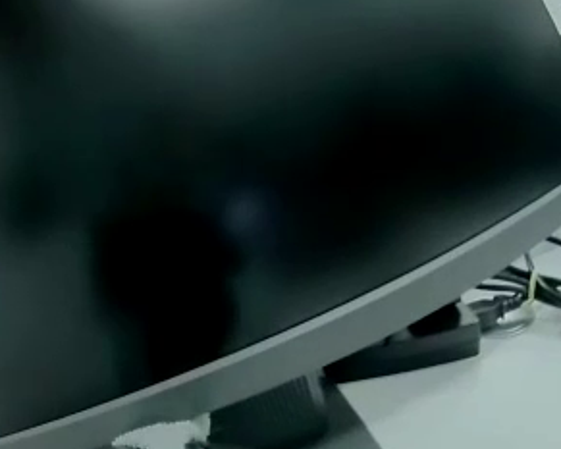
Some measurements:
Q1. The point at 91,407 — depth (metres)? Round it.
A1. 0.07 metres.

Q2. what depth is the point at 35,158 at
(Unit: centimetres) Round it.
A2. 7 centimetres.

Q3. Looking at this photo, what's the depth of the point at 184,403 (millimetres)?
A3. 87 millimetres.

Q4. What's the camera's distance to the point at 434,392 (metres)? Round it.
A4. 0.20 metres.

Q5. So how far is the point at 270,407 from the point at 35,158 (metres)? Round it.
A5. 0.19 metres.

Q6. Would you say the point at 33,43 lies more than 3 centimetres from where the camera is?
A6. Yep.

